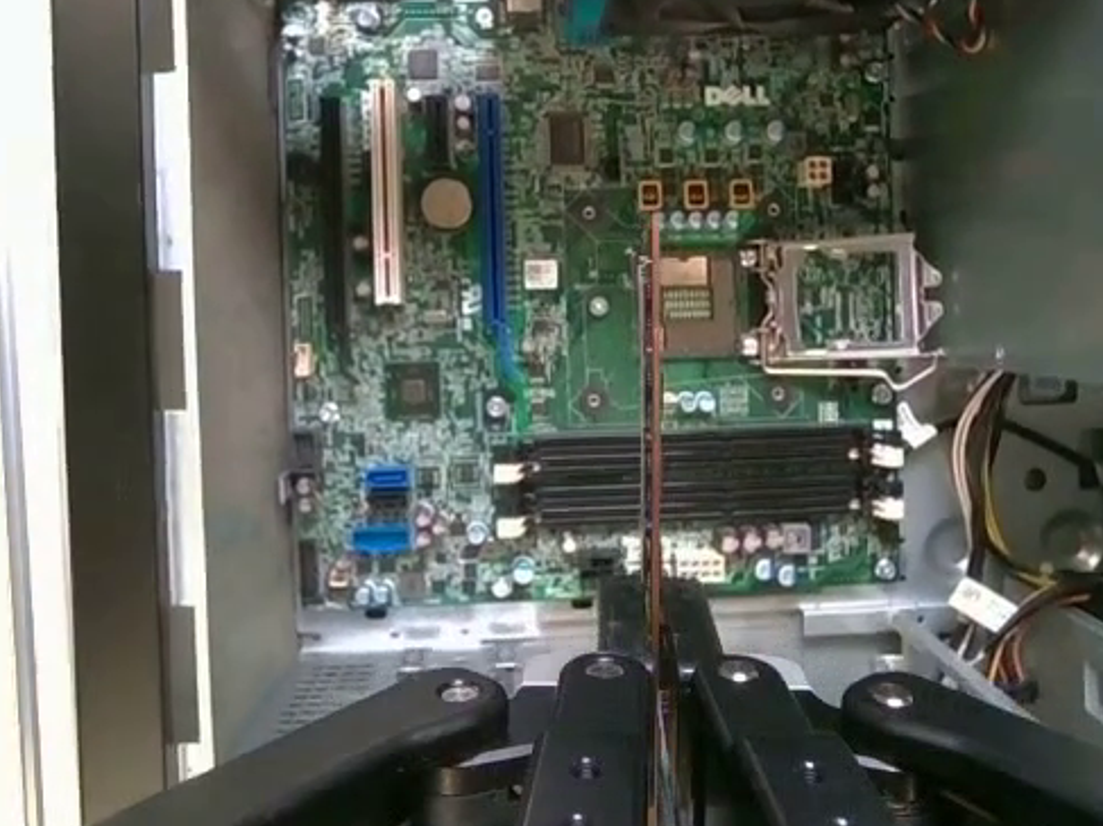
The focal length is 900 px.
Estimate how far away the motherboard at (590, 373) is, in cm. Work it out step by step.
Actual size ≈ 21.9 cm
Opposite edges: (589, 43), (592, 590)
Size in the image = √((592 - 589)² + (590 - 43)²) = 547 px
Depth = focal length · actual size / size in the image = 900 · 21.9 / 547 = 36.0 cm
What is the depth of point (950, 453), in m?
0.376
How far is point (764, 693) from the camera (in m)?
0.109
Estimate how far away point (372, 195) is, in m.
0.339
